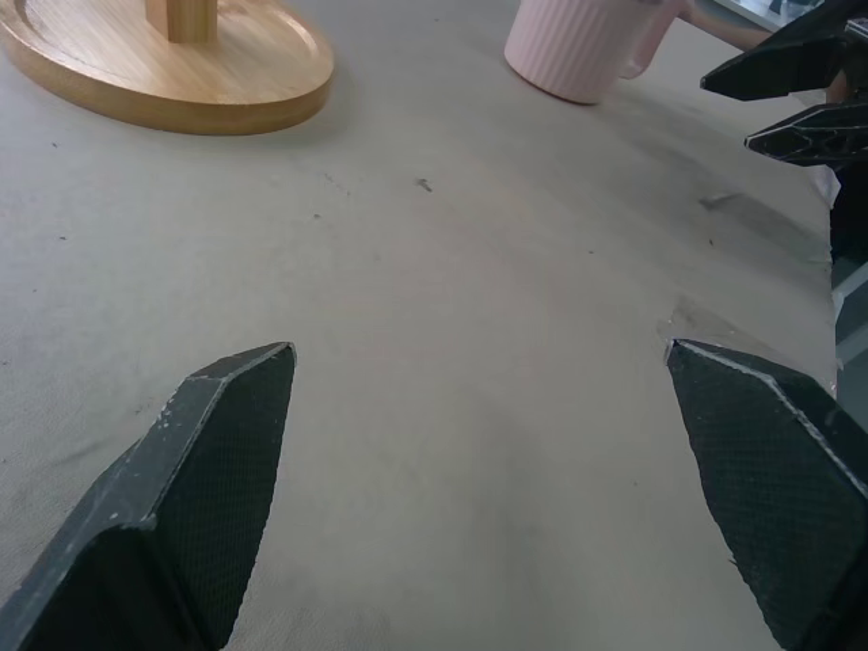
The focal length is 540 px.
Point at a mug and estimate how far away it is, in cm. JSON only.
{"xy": [582, 46], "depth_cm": 29.9}
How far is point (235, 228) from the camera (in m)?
0.166
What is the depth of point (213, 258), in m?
0.155
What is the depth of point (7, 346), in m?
0.119
